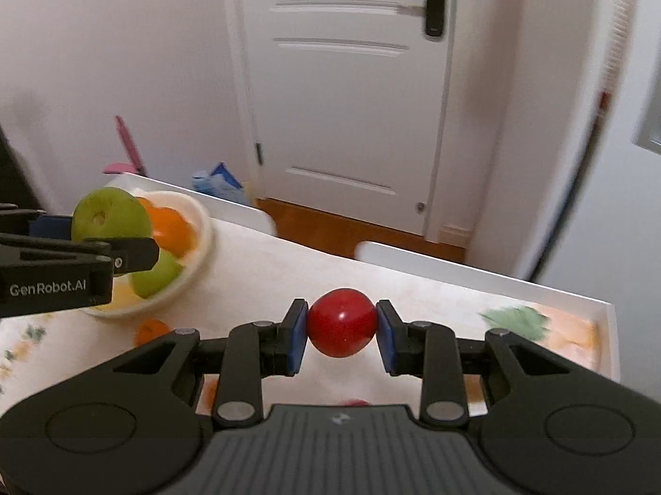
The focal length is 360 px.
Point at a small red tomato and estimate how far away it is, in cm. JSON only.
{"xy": [343, 318], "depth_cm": 12.4}
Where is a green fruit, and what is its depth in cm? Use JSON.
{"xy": [108, 213], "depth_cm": 16.4}
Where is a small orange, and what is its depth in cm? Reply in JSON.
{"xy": [152, 327], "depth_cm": 28.5}
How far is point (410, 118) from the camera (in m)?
1.162
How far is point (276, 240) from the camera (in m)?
0.404
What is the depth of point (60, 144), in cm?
69.7
